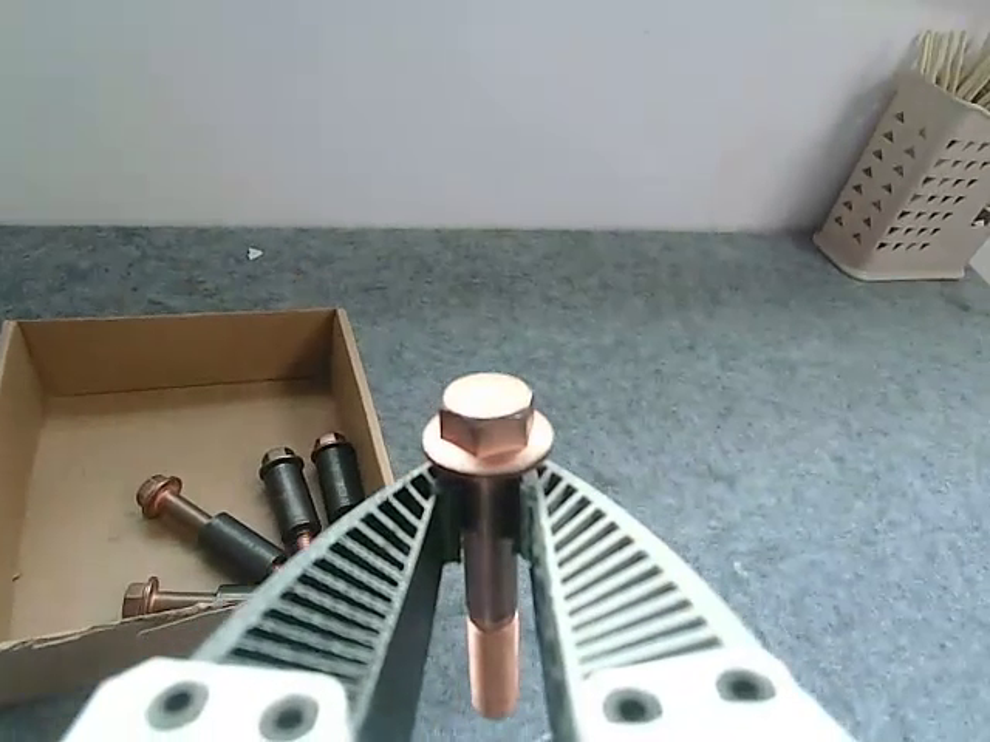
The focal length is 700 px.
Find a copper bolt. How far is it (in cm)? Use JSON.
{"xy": [486, 449], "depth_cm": 11.4}
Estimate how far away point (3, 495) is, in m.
0.277
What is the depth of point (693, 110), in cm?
51.8
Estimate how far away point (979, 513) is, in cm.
42.9
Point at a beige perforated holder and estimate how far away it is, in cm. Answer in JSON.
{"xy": [911, 169], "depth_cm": 53.9}
